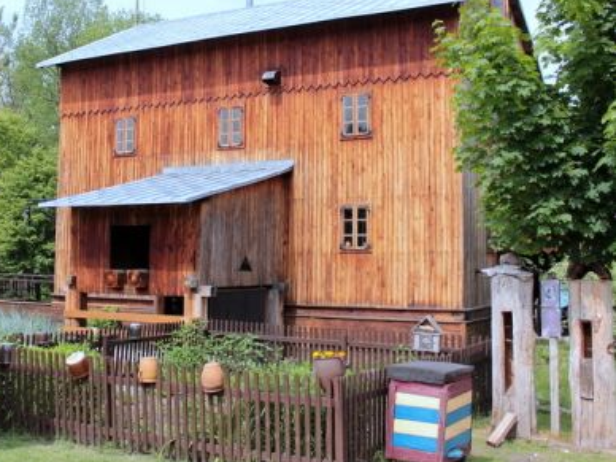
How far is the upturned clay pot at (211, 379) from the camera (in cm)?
947.7
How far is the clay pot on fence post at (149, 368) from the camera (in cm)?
1004.7
